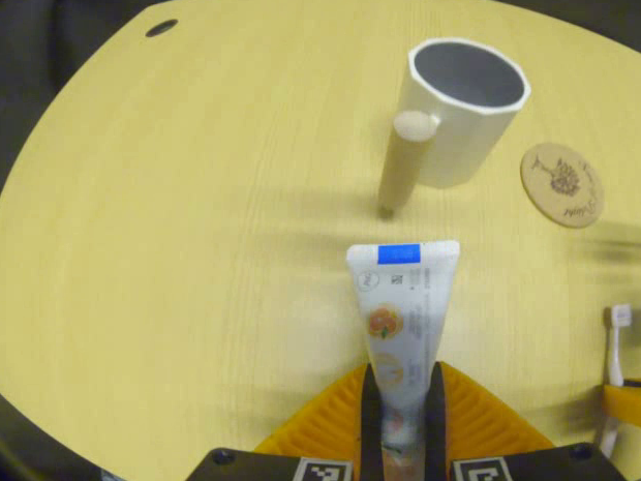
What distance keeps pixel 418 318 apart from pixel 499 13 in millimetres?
543

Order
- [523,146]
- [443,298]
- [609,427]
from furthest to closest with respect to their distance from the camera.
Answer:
1. [523,146]
2. [609,427]
3. [443,298]

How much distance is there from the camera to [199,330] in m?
0.221

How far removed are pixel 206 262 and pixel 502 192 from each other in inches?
9.57

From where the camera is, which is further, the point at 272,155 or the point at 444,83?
the point at 272,155

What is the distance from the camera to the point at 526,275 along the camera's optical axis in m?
0.209

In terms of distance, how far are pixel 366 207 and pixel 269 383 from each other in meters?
0.160

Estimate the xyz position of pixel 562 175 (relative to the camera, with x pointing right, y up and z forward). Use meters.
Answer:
(0.214, 0.067, 0.230)

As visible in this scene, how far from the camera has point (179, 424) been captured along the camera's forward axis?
0.644 ft

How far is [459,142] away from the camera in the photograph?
0.183 metres

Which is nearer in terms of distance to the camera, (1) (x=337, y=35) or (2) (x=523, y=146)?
(2) (x=523, y=146)

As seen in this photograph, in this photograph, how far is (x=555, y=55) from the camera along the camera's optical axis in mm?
296

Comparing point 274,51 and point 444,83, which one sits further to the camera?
point 274,51

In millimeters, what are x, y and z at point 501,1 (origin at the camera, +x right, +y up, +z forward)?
(293, 507, 378)

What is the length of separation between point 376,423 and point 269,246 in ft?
0.544

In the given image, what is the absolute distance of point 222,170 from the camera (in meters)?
0.266

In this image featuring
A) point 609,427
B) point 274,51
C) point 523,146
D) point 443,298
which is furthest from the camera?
point 274,51

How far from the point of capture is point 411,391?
0.359 feet

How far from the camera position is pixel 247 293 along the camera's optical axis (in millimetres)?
227

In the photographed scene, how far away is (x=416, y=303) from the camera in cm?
10.9

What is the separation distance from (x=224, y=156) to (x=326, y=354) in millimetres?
198

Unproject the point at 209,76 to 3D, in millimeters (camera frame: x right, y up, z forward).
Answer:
(-140, 205, 318)

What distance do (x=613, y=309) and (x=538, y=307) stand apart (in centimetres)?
7.7
